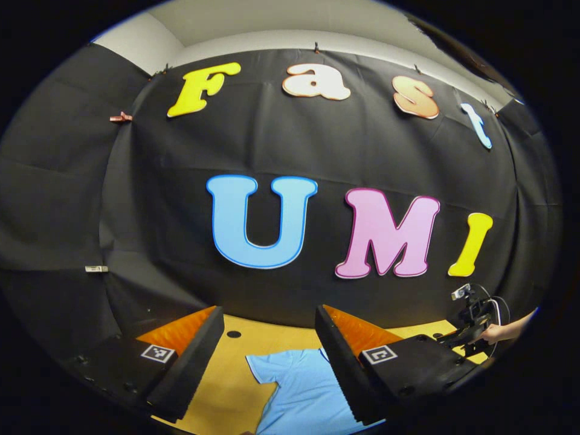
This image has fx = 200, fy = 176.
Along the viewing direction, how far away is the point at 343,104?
It's 52.9 cm away.
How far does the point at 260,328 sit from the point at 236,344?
Roughly 14.9 cm in a straight line.
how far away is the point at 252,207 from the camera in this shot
It's about 55.8 cm away.
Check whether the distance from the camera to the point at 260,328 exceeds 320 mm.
Yep.
